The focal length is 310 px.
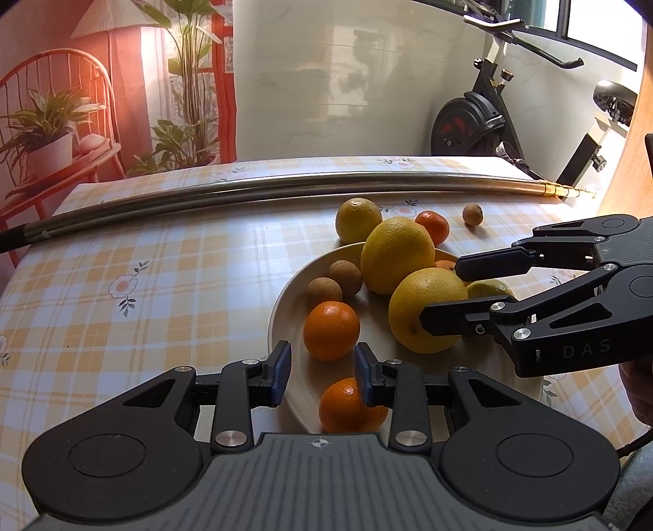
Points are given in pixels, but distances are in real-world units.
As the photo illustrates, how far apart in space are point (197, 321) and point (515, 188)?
1.647ft

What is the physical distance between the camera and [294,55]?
3.541 feet

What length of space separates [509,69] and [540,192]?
1.149 metres

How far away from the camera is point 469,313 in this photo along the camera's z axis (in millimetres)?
140

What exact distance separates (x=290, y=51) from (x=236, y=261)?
1.244 meters

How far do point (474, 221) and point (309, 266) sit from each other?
0.229 metres

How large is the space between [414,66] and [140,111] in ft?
4.105

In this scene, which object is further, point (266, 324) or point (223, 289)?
point (223, 289)

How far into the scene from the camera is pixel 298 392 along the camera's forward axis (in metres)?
0.171

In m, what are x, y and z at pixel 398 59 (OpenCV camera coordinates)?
(0.374, -1.051, 1.171)

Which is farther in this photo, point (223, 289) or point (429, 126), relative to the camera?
point (429, 126)

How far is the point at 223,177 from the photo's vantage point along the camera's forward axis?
1.339 feet

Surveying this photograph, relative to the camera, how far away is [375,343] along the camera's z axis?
0.211 meters

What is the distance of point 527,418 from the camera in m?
0.057

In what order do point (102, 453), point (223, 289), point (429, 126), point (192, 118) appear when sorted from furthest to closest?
point (429, 126) → point (192, 118) → point (223, 289) → point (102, 453)

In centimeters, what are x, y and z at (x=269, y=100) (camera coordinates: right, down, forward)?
(-23.0, -78.6, 119.4)

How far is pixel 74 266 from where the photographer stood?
0.836 ft

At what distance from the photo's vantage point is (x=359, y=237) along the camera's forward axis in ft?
0.923

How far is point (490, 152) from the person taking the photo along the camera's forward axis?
102.5cm

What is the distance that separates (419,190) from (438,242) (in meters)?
0.123

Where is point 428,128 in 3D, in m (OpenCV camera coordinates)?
(0.586, -0.806, 1.450)

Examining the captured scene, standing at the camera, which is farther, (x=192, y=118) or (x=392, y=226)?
(x=192, y=118)

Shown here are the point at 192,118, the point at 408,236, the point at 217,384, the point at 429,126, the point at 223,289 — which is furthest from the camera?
the point at 429,126
